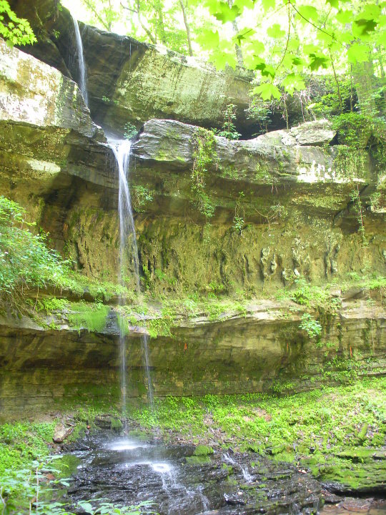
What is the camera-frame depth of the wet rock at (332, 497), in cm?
673.8
